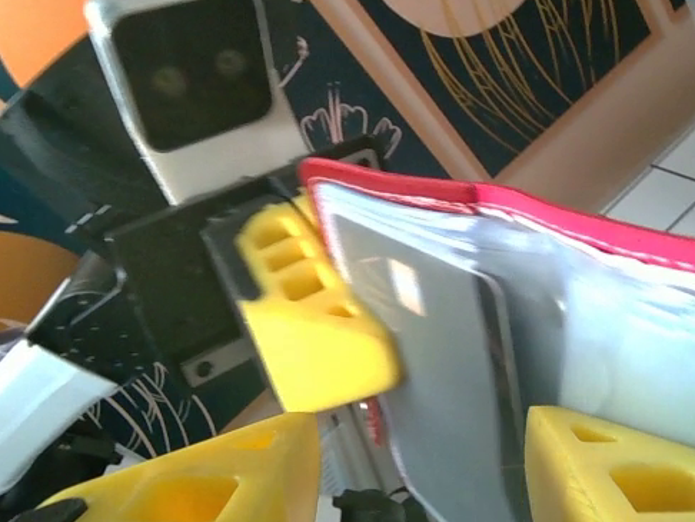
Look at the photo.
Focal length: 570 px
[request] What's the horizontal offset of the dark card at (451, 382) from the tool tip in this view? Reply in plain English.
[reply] The arm's lateral step to align the jaws with the dark card at (451, 382) is 0.006 meters to the right.
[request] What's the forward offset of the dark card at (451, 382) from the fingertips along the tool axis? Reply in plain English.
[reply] The approach depth from the fingertips to the dark card at (451, 382) is about 0.017 meters.
